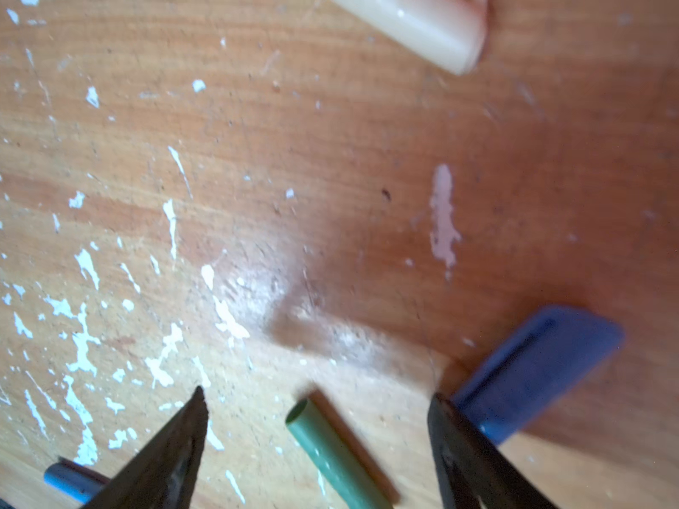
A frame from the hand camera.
**how far apart the green cap at x=333, y=458 and the blue cap at x=536, y=370
Answer in cm. Digits only.**
7.5

**Note to self: check how much farther the green cap at x=333, y=458 is from the camera than the blue cap at x=536, y=370. Answer in cm. Digits only.**
2.5

**In this image, is pixel x=75, y=137 over 5 centimeters away from the camera? Answer yes or no.**
yes

**Pixel x=270, y=323 — depth? Answer in cm. Digits only.**
11.3

**Find the distance between pixel x=276, y=197 and the camera. Answer in cm. Digits only.**
9.8

**Give the 3D distance separating pixel x=75, y=137 and pixel x=276, y=197. Answer in cm. Digits only.**
9.5

